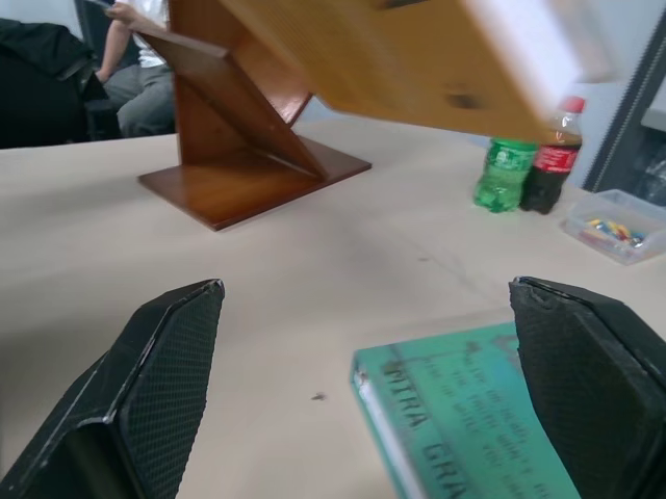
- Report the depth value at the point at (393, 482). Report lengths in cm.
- 22.9 centimetres.
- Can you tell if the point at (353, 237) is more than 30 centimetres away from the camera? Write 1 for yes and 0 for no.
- 1
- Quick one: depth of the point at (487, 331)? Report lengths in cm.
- 30.2 centimetres.
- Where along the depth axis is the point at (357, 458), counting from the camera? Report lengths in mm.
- 240 millimetres.
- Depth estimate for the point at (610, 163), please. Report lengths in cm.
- 73.8 centimetres.
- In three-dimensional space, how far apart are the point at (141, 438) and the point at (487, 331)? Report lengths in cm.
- 28.3 centimetres.
